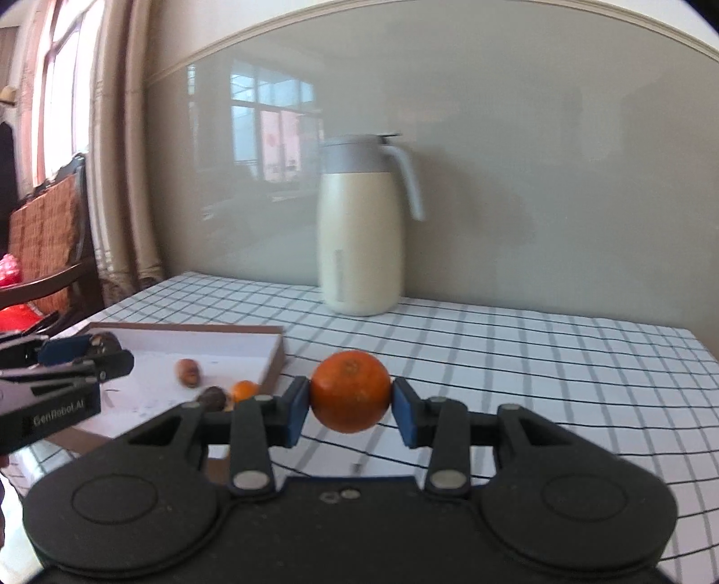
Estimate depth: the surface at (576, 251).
Around 45.2 centimetres.
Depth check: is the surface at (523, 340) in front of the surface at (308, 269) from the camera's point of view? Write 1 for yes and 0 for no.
1
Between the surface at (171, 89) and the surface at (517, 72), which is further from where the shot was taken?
The surface at (171, 89).
